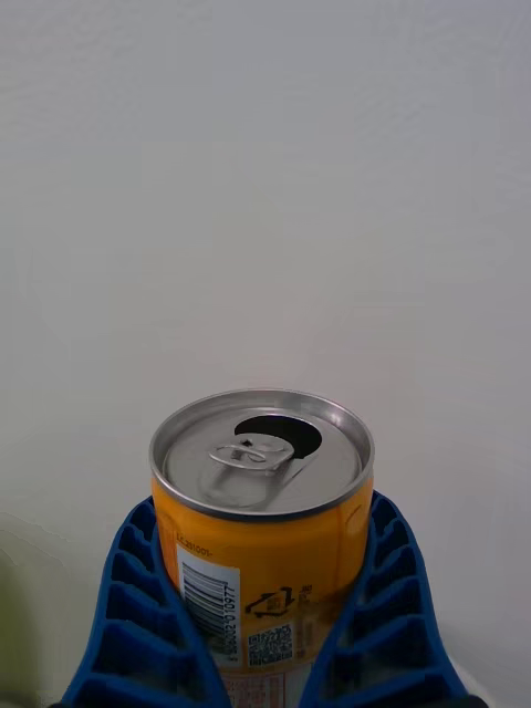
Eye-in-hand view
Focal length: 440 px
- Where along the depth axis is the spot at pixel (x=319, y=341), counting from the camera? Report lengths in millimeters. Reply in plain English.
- In this image, the depth of the spot at pixel (x=319, y=341) is roughly 188 millimeters.
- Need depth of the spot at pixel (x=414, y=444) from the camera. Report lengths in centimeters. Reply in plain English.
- In camera coordinates, the spot at pixel (x=414, y=444) has a depth of 19.2 centimeters.
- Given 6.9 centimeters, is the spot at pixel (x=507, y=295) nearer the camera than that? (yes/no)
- no
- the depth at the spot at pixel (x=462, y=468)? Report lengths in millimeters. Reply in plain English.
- The spot at pixel (x=462, y=468) sits 188 millimeters from the camera.
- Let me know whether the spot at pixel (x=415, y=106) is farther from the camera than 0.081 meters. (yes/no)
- yes
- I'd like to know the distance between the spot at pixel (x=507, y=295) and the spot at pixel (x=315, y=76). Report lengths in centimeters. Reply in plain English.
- The Euclidean distance from the spot at pixel (x=507, y=295) to the spot at pixel (x=315, y=76) measures 10.9 centimeters.
